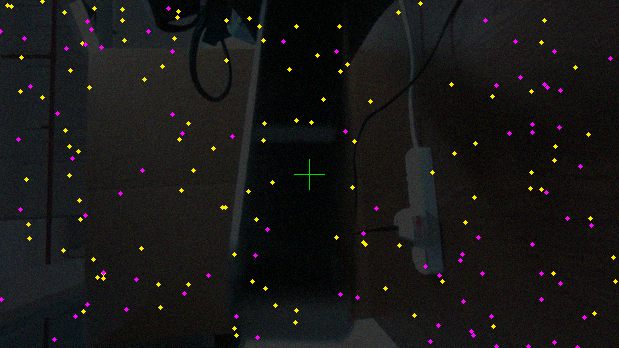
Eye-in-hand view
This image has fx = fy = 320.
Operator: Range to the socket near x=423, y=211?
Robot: 20.1 inches
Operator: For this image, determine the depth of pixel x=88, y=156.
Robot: 34.4 inches
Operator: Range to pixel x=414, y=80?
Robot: 21.2 inches
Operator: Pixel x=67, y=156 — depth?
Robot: 122.8 inches
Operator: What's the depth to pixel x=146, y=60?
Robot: 36.2 inches
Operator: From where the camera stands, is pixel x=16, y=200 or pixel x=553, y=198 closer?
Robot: pixel x=553, y=198
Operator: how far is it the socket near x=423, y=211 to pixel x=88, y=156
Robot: 34.9 inches
